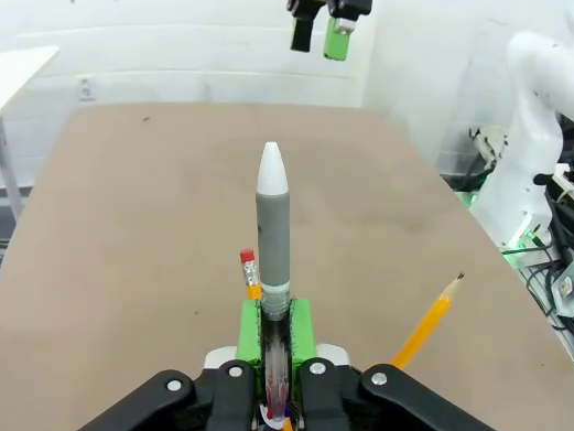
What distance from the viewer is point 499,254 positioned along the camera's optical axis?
47.3cm

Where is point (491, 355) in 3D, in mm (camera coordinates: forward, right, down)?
(343, 204, 137)

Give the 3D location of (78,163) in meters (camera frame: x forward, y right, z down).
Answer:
(0.486, -0.280, -0.071)

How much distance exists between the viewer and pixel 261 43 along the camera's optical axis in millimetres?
1544

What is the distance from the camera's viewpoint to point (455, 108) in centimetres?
192.3

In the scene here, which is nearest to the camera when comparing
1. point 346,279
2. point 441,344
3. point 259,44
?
point 441,344

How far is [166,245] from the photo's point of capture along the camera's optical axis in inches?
15.60

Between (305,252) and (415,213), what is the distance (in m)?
0.182

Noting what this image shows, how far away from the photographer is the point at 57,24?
50.45 inches

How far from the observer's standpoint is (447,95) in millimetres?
1827

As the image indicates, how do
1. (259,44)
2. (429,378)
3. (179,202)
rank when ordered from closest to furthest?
(429,378), (179,202), (259,44)

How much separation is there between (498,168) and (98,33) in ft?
4.838

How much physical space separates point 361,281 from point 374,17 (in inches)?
57.86

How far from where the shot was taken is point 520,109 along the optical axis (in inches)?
23.79

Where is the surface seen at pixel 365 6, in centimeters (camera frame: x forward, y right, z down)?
(30.7, 6.9, -17.9)

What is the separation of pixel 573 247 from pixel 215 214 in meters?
0.806

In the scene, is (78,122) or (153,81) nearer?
(78,122)

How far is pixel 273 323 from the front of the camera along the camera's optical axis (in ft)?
0.439

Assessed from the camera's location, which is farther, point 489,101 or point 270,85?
point 489,101

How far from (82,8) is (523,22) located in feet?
6.920

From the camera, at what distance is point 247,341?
0.119 metres

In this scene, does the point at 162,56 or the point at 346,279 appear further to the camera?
the point at 162,56

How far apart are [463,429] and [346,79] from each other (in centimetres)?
177.4
